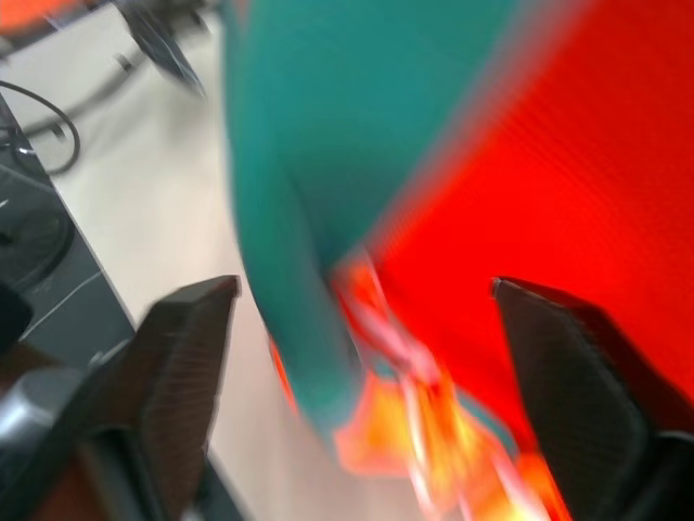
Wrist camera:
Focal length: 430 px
depth to the point at column 208, row 307 - 8.0 cm
more remote of the point at column 564, row 318 and the point at column 509, row 290 - The point at column 509, row 290
distance from camera to the point at column 91, row 161 - 40.7 cm
depth at the point at column 75, row 179 - 39.9 cm
distance camera to the point at column 532, row 322 - 8.4 cm
